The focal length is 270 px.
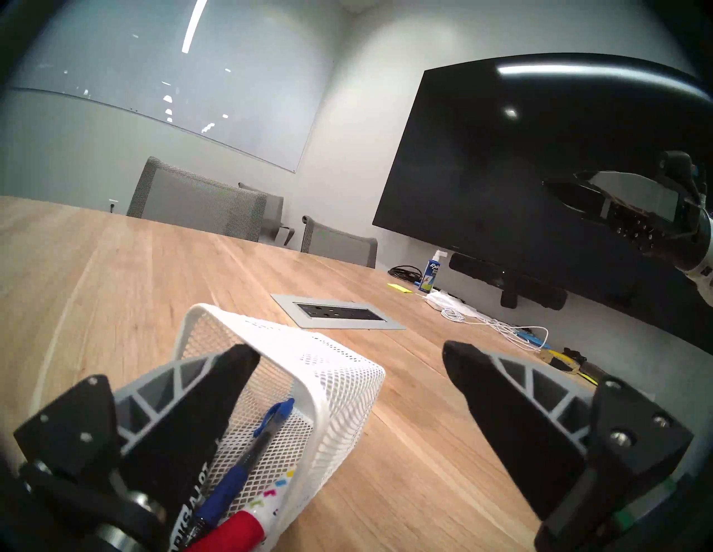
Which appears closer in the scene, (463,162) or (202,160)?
(463,162)

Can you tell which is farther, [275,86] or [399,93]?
[275,86]

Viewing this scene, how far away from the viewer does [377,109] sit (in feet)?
6.148

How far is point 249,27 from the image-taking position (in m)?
1.916

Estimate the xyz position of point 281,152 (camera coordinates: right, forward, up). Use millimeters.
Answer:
(-689, 2489, 1152)

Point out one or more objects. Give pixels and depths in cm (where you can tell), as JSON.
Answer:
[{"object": "black marker", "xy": [192, 509]}, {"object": "red cap", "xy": [236, 528]}, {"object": "blue pen", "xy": [246, 458], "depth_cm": 13.8}]

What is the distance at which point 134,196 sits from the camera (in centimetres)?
81.1

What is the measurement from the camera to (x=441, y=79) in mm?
1320

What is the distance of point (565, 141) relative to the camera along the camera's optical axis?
33.91 inches

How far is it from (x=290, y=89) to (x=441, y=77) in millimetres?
1595

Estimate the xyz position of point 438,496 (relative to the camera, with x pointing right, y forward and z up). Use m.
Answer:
(0.060, 0.173, -0.161)

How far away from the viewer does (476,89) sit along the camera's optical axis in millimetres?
1158

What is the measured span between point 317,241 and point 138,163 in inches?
71.52

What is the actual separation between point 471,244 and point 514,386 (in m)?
1.133

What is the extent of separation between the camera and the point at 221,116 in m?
2.080

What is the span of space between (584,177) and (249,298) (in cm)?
43.1

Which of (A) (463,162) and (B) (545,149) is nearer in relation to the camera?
(B) (545,149)

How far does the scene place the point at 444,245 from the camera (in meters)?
1.196
